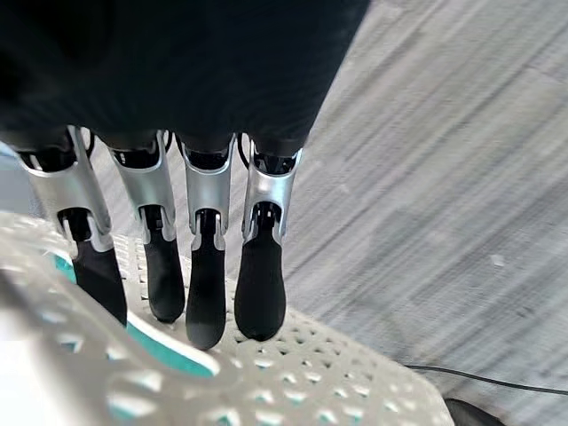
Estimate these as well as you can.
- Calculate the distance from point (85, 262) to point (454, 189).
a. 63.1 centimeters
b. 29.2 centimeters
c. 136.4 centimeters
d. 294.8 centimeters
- a.
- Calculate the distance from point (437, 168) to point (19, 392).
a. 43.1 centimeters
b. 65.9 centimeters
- b.
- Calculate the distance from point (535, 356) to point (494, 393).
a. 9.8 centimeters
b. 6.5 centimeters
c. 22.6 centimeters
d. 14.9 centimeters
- a.
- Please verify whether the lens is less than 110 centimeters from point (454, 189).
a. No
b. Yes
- b.
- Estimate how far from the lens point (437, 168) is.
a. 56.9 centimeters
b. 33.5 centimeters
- a.
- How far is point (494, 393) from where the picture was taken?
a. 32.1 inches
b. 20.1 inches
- b.
